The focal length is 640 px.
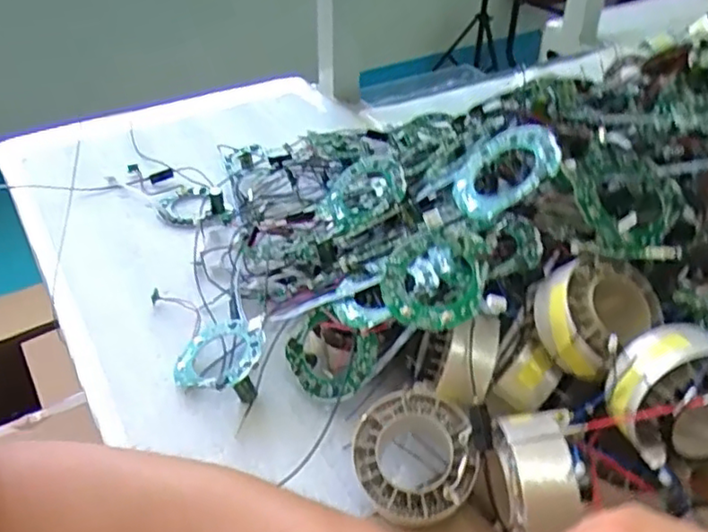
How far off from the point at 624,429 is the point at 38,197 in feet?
1.78

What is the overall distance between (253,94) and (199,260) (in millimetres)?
361

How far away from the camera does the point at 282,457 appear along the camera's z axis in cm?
38.9

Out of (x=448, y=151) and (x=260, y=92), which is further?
(x=260, y=92)

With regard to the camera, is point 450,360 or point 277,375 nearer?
point 450,360

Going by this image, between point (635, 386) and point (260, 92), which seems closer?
point (635, 386)

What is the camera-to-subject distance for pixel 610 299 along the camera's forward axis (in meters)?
0.36

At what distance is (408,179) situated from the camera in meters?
0.50

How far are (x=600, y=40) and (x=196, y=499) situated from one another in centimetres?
98.4

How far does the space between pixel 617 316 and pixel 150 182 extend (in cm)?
46.6

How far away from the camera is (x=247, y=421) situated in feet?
1.35

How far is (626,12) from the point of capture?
116.8 centimetres

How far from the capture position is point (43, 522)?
305mm

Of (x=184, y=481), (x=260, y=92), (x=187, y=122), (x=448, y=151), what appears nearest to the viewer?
(x=184, y=481)

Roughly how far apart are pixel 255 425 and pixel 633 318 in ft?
0.77

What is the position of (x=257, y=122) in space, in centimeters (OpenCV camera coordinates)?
(-12.3, -18.3, 80.8)

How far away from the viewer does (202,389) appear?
1.408 ft

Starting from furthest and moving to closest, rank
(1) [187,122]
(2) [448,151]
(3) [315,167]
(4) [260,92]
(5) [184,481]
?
(4) [260,92] → (1) [187,122] → (3) [315,167] → (2) [448,151] → (5) [184,481]

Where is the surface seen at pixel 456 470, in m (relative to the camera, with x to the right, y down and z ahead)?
(0.054, 0.107, 0.342)

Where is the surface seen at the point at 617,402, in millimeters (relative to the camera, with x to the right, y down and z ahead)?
(132, 68, 329)

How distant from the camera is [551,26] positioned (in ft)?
3.57

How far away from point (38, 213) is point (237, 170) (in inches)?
7.86

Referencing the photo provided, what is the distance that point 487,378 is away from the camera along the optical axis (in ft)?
1.21
